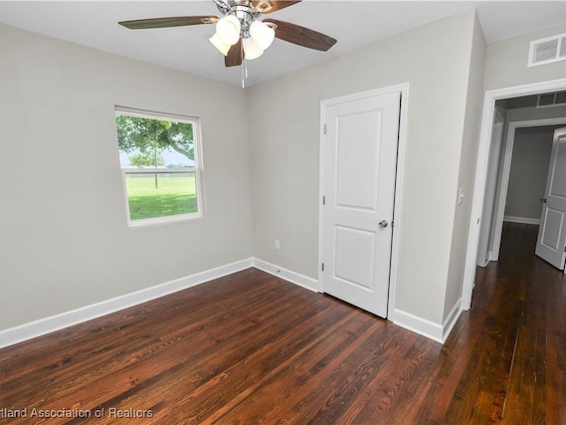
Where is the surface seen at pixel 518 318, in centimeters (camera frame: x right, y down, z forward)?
(225, 100, 246)

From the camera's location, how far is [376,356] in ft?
6.58

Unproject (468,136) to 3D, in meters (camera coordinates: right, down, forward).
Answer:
(1.46, -0.60, 2.05)

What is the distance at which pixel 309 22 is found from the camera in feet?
6.57

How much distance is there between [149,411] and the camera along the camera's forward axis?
160 centimetres

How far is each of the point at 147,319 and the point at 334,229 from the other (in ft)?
6.76

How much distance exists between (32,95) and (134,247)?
4.99 feet

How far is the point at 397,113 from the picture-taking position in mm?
2220

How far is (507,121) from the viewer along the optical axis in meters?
3.74

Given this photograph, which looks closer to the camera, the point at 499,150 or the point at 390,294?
the point at 390,294

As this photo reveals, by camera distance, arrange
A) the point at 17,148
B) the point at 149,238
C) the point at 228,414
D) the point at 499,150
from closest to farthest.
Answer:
the point at 228,414
the point at 17,148
the point at 149,238
the point at 499,150

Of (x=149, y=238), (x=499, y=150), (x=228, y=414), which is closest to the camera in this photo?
(x=228, y=414)

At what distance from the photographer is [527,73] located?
6.69 feet

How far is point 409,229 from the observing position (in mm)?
2275

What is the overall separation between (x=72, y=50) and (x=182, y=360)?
2.71 meters

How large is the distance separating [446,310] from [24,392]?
122 inches

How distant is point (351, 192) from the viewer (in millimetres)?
2621

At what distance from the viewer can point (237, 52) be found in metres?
1.76

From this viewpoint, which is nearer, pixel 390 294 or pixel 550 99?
pixel 390 294

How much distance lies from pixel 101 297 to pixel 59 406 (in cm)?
114

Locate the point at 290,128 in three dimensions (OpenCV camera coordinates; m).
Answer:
(0.10, -0.98, 3.12)

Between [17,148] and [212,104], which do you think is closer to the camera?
[17,148]

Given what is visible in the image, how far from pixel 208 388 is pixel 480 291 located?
308 cm
